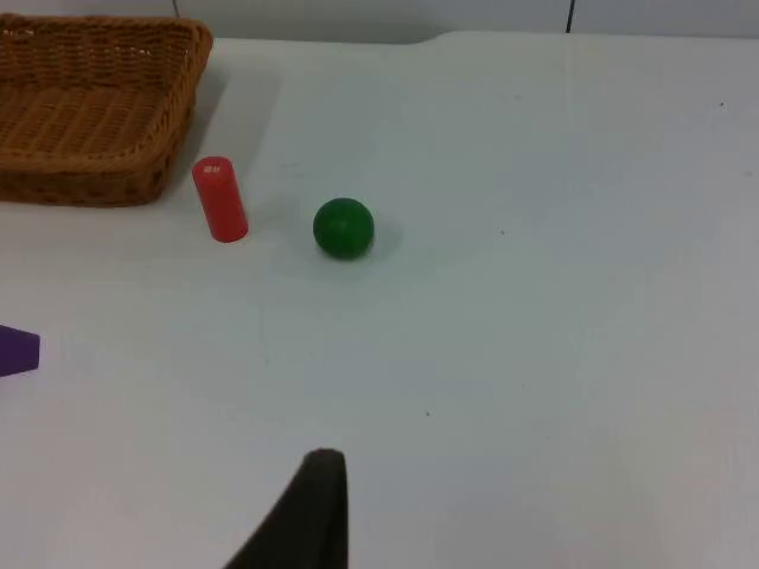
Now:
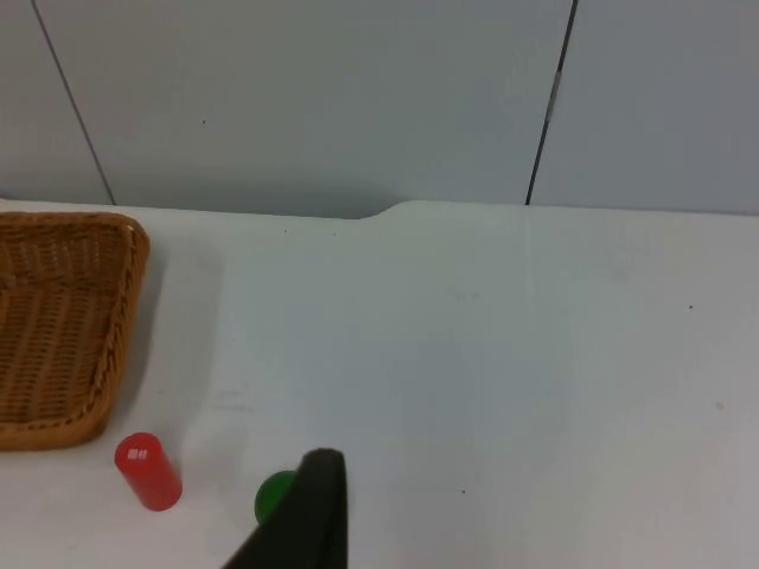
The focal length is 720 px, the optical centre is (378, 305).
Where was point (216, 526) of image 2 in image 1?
[276, 256]
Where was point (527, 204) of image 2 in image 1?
[567, 32]
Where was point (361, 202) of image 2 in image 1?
[408, 36]
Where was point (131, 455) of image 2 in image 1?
[206, 170]
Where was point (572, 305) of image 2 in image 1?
[608, 103]
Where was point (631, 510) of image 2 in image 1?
[661, 244]
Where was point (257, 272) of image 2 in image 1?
[312, 84]
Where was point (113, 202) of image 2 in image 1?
hidden
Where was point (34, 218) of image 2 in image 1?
[116, 19]
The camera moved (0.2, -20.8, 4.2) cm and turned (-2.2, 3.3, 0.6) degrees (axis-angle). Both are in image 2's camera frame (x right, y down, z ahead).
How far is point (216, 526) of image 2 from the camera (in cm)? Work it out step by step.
In image 1: (276, 256)
Lens distortion: small
Corrected for the turn = (276, 256) rotated by (2.2, -3.3, -0.6) degrees = (232, 229)
Shift in y = 229 - 526 = -297 px
Pixels from centre = 229 - 305 = -76 px
Depth = (focal length × move down - pixels from centre × move ahead) / shift = (720 × (-20.8) - (-76) × 4.2) / (-297) = (-14976 - (-319.2)) / (-297) = -14656.8 / (-297) = 49.3 cm
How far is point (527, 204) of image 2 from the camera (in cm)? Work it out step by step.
In image 1: (567, 32)
Lens distortion: small
Corrected for the turn = (567, 32) rotated by (2.2, -3.3, -0.6) degrees = (523, 2)
Shift in y = 2 - 204 = -202 px
Pixels from centre = 2 - 305 = -303 px
Depth = (focal length × move down - pixels from centre × move ahead) / shift = (720 × (-20.8) - (-303) × 4.2) / (-202) = (-14976 - (-1272.6)) / (-202) = -13703.4 / (-202) = 67.8 cm
